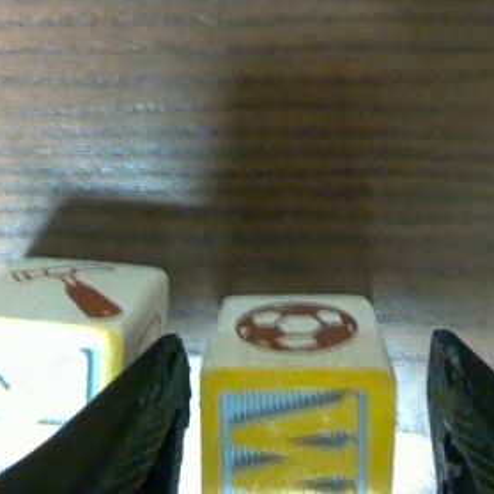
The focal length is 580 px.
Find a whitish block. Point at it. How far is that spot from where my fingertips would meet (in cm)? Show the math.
Where the fingertips would meet: at (296, 384), depth ≈ 9.5 cm
Whitish block: at (296, 376), depth ≈ 8.5 cm
Ahead = object depth - fingertip depth = 8.5 - 9.5 = -1.0 cm
Right of the fingertips ≈ 0.0 cm
Down from the fingertips ≈ -0.5 cm
Total distance = √(ahead² + right² + down²) = √((-1.0)² + 0.0² + (-0.5)²) = 1.1 cm
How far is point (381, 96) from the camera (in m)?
0.110
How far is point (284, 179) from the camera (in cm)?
11.2
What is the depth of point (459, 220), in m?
0.113
